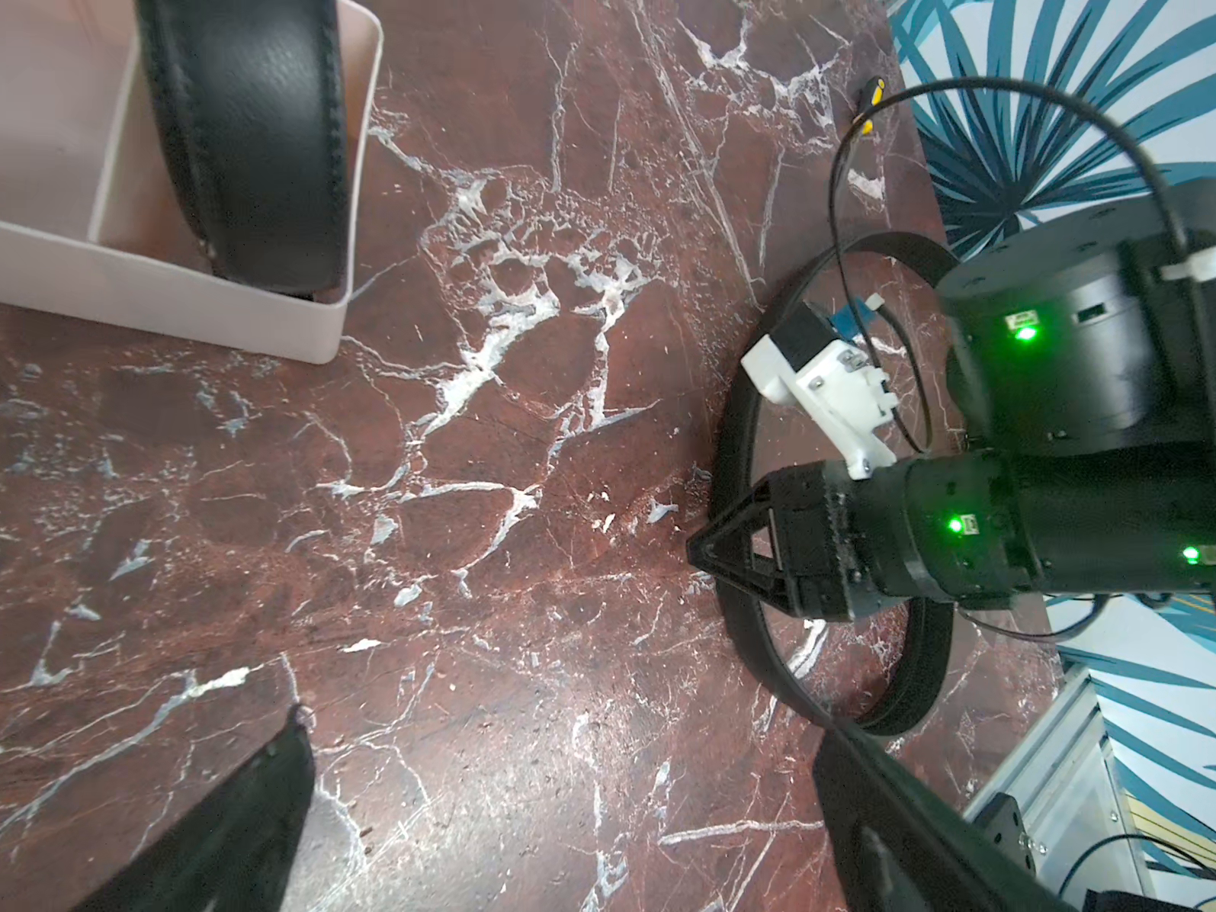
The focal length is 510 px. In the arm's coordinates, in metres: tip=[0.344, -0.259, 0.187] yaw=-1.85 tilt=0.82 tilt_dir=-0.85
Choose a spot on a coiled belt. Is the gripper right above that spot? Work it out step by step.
Coiled belt: pixel (247, 140)
Going straight down, the gripper lands at: (388, 634)
Gap right in the picture ≈ -0.063 m
Gap up in the picture ≈ 0.123 m
Picture right, in the arm's axes = (cos(yaw), sin(yaw)) = (cos(-1.85), sin(-1.85)) = (-0.276, -0.961)
Picture up, in the arm's axes = (-sin(yaw), cos(yaw)) = (0.961, -0.276)
Move = gap right × picture right + gap up × picture up = -0.063 × (-0.276, -0.961) + 0.123 × (0.961, -0.276) = (0.136, 0.027) m
Target = tip + move = (0.344, -0.259) + (0.136, 0.027) = (0.480, -0.232) m
Length of the move = √(0.136² + 0.027²) = 0.139 m
Lined up (within 0.02 m)? 0.139 ≥ 0.02, so no
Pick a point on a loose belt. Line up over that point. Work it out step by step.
Loose belt: pixel (923, 679)
Going straight down, the gripper lands at: (388, 634)
Gap right in the picture ≈ 0.409 m
Gap up in the picture ≈ -0.059 m
Picture right, in the arm's axes = (cos(yaw), sin(yaw)) = (cos(-1.85), sin(-1.85)) = (-0.276, -0.961)
Picture up, in the arm's axes = (-sin(yaw), cos(yaw)) = (0.961, -0.276)
Move = gap right × picture right + gap up × picture up = 0.409 × (-0.276, -0.961) + (-0.059) × (0.961, -0.276) = (-0.170, -0.377) m
Target = tip + move = (0.344, -0.259) + (-0.170, -0.377) = (0.174, -0.636) m
Length of the move = √((-0.170)² + (-0.377)²) = 0.414 m
Lined up already (within 0.02 m)? 0.414 ≥ 0.02, so no
